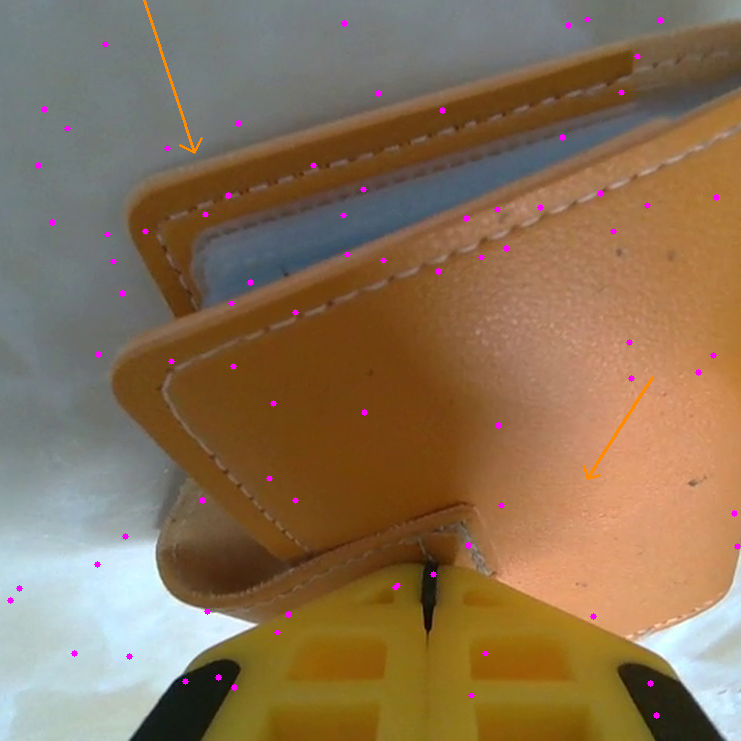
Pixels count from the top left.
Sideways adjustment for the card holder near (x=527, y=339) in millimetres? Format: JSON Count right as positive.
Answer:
{"right_mm": 11}
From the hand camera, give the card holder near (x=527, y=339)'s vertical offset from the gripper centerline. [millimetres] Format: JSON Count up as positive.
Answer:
{"up_mm": 46}
